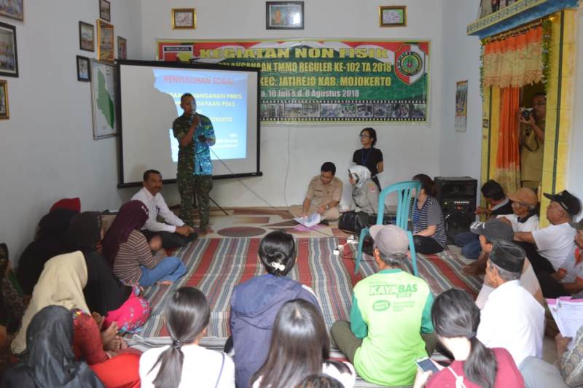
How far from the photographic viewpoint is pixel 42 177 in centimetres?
452

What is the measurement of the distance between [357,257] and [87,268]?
91.2 inches

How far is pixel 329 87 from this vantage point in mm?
7504

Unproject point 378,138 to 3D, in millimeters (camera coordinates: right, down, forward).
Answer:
(1161, -743, 7594)

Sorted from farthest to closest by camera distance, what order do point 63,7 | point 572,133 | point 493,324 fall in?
point 63,7, point 572,133, point 493,324

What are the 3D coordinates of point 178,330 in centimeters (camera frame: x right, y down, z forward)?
(-39, 48, 198)

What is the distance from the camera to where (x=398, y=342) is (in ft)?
8.25

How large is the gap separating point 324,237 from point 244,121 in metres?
2.09

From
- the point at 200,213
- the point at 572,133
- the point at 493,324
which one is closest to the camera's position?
the point at 493,324

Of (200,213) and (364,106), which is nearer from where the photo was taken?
(200,213)

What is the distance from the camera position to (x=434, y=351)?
10.5 ft

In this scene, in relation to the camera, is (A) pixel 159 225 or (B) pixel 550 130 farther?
(A) pixel 159 225

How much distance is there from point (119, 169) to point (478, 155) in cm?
390

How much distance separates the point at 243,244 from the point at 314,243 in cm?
71

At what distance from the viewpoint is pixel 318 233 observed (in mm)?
6230

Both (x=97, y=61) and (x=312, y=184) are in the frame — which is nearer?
(x=97, y=61)

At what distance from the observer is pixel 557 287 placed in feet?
12.4

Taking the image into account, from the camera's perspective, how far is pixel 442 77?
7.42 metres

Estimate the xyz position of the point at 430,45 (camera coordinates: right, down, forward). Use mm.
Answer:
(1805, -1928, 7406)

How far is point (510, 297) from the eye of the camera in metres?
2.54

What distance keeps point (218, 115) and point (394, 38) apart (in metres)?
2.50

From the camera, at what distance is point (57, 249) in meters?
3.96

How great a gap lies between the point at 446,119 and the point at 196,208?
11.2 feet
